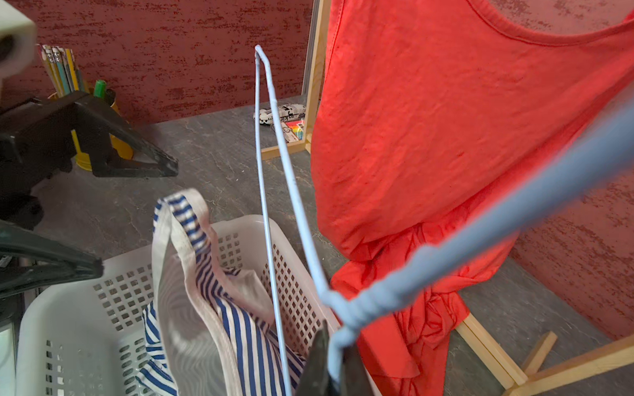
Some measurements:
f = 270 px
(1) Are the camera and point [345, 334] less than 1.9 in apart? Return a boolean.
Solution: False
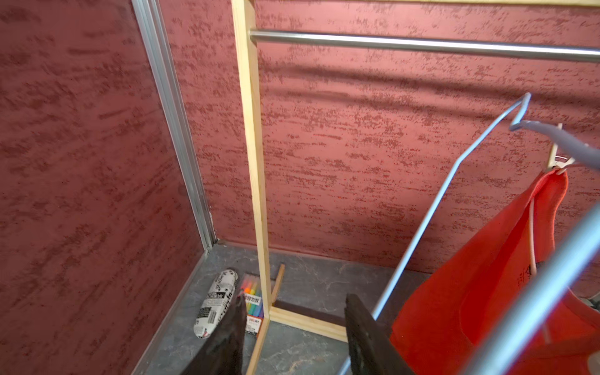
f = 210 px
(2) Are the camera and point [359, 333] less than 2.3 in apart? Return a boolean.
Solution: False
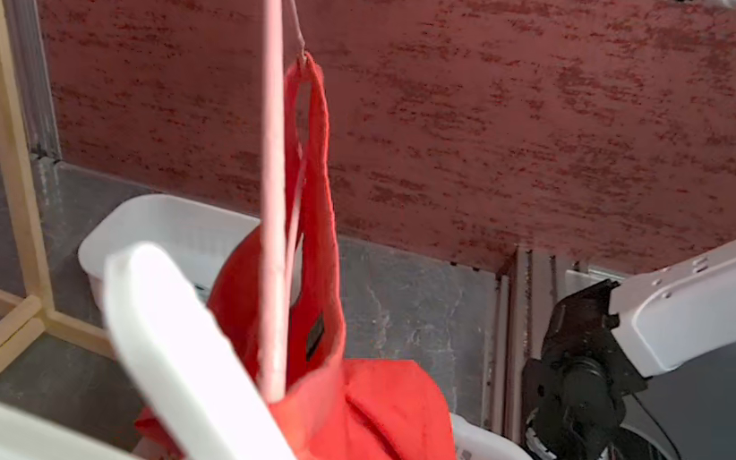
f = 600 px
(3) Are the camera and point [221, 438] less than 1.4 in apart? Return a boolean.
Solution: False
